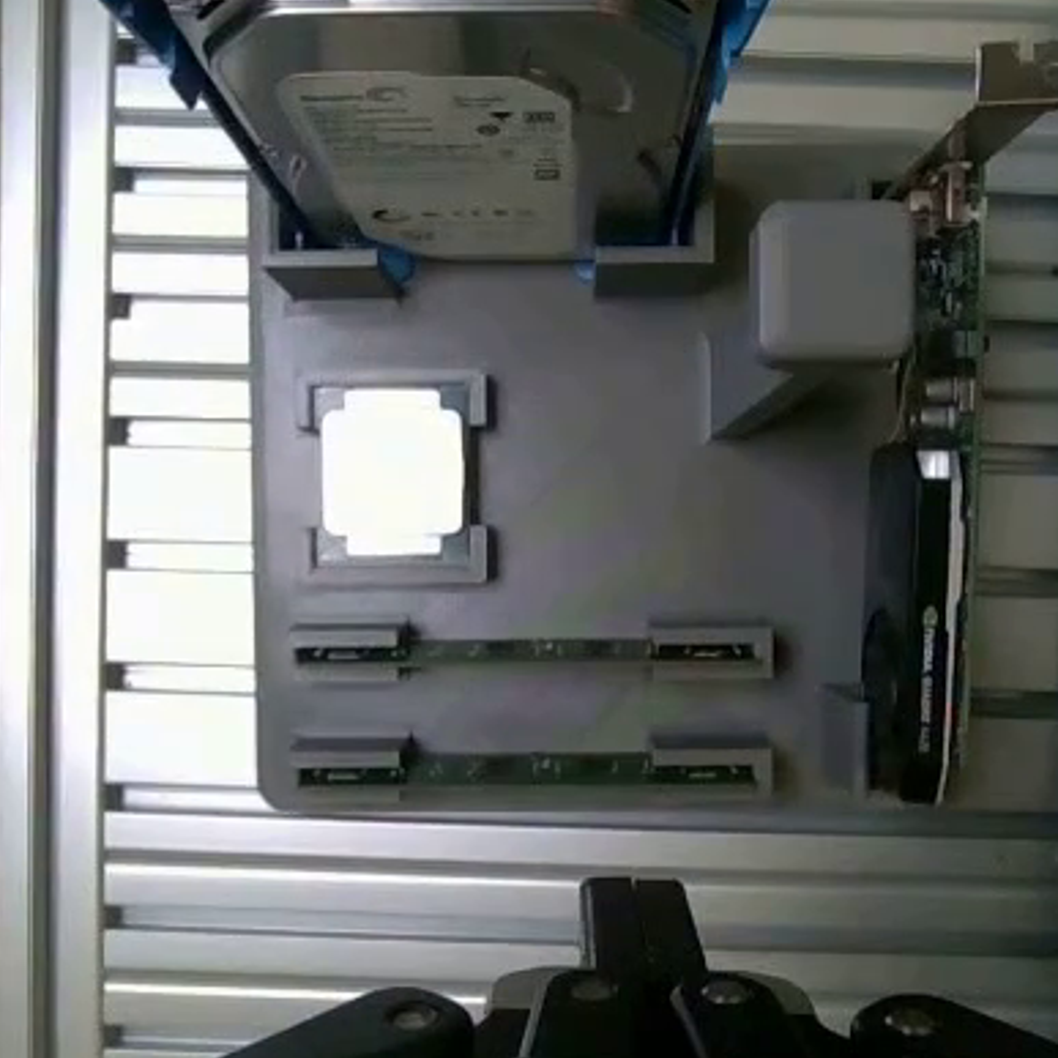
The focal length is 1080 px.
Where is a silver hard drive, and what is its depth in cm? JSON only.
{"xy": [427, 140], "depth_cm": 24.1}
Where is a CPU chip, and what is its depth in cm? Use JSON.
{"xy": [395, 468], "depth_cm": 32.2}
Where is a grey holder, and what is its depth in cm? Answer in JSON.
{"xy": [578, 556], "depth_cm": 33.5}
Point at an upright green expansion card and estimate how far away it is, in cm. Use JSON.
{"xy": [922, 597], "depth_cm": 26.2}
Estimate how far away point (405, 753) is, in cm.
33.0
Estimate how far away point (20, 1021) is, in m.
0.351
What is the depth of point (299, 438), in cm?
33.6
